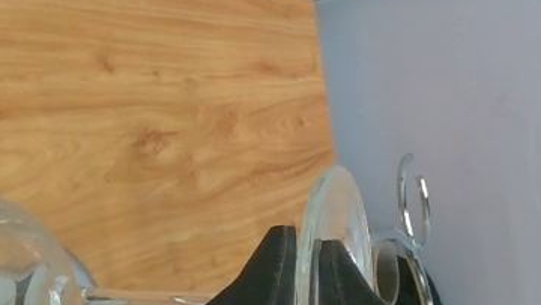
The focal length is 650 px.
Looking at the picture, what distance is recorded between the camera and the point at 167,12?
0.547 meters

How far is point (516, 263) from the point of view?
810mm

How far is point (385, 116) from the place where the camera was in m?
0.864

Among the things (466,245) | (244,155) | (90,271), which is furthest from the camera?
(466,245)

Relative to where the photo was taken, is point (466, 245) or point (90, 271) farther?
point (466, 245)

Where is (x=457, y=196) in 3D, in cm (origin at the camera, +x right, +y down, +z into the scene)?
(24.5, 5.7, 83.4)

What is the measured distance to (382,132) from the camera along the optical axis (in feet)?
2.854

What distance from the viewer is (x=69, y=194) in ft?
1.416

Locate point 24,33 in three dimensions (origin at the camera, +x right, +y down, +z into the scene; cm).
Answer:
(-15.2, -7.4, 41.2)

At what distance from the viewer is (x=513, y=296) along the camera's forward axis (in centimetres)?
81.8

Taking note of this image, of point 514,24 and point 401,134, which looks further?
point 401,134

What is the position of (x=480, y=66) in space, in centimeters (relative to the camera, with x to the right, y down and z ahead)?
(26.3, -10.7, 80.0)

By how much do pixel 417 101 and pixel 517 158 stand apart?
0.147 metres

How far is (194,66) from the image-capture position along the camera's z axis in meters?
0.572

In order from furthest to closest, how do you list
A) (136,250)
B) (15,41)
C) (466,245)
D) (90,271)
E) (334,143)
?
1. (334,143)
2. (466,245)
3. (136,250)
4. (90,271)
5. (15,41)

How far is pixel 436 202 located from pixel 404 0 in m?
0.266

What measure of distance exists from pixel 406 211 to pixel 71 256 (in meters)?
0.549

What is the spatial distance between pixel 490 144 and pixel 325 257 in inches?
29.05

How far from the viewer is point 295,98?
2.438 feet

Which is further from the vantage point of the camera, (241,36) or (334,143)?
(334,143)

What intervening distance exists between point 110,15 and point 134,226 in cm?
15.5

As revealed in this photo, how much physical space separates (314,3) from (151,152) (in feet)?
1.487

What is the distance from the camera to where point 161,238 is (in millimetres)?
508
